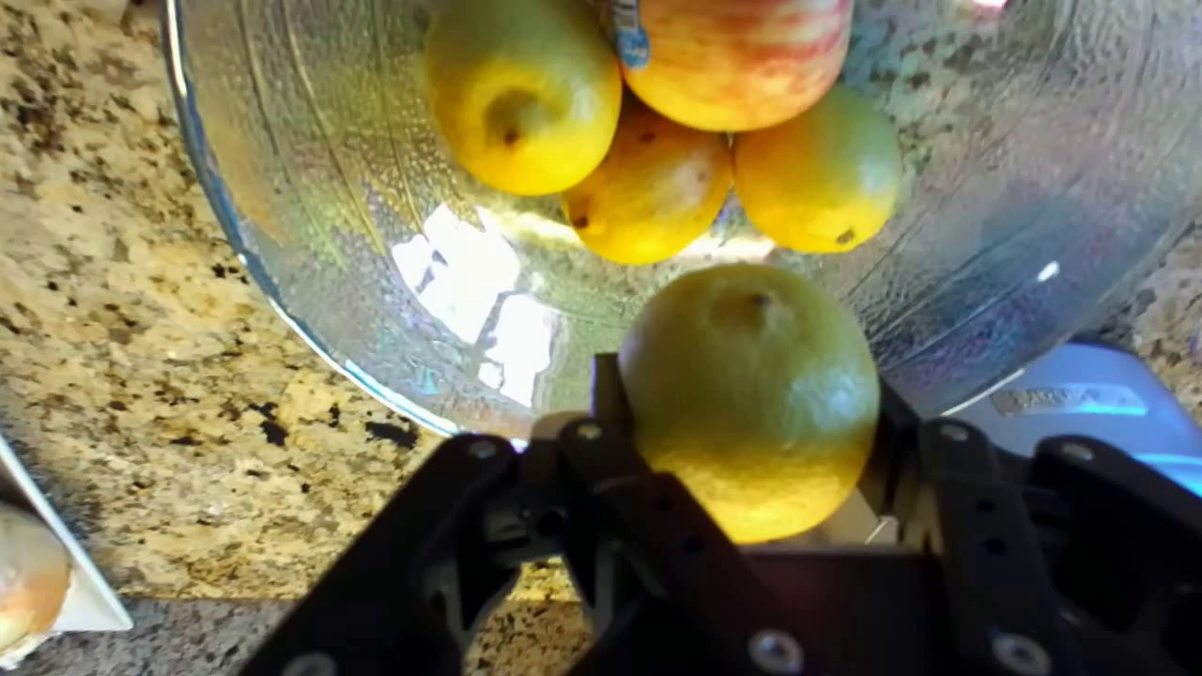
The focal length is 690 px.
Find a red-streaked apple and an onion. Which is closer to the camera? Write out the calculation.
Red-streaked apple: at (738, 57), depth ≈ 18.7 cm
Onion: at (27, 568), depth ≈ 36.1 cm
Comparison: 18.7 < 36.1
Closer: red-streaked apple
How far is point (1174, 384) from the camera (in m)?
0.433
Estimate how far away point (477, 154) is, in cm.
19.8
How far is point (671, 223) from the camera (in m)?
0.247
